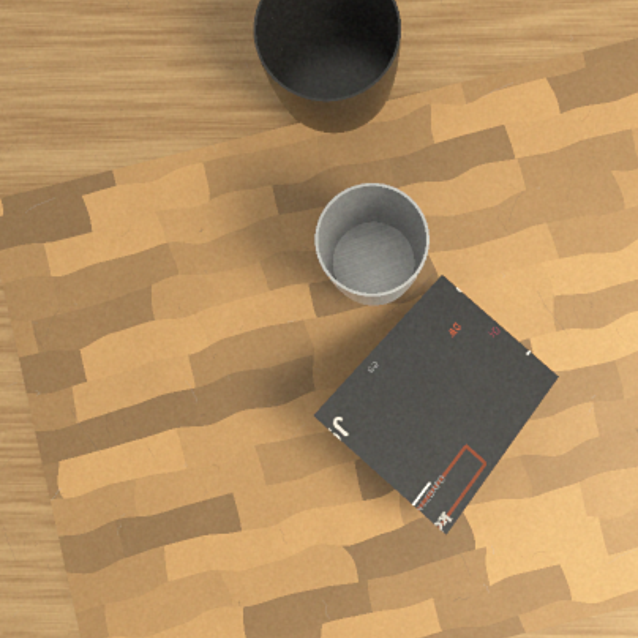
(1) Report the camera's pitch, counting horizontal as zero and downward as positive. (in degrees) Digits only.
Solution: 84
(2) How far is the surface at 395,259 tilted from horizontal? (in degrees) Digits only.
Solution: 0
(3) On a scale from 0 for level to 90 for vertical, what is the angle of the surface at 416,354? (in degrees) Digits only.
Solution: 29
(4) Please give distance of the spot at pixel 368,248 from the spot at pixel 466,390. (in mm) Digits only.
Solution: 109
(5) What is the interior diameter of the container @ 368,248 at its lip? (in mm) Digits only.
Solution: 57
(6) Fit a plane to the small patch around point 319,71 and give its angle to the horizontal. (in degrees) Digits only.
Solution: 0
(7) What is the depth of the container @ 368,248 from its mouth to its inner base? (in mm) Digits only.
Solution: 86
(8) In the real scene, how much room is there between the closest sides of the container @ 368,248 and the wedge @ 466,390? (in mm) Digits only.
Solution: 10
